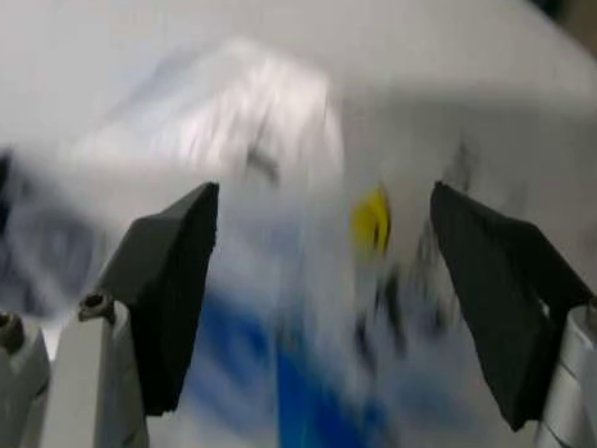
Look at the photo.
Under 20 centimetres from the camera, the spot at pixel x=35, y=0?
no
Would you say the spot at pixel x=527, y=71 lies more than 30 centimetres from where the camera is?
yes
Is the spot at pixel x=41, y=200 in front of the spot at pixel x=384, y=10, as seen from the camera?
yes
Where along the depth axis is the spot at pixel x=319, y=236, counting from the camera (cm)?
approximately 27.0 centimetres
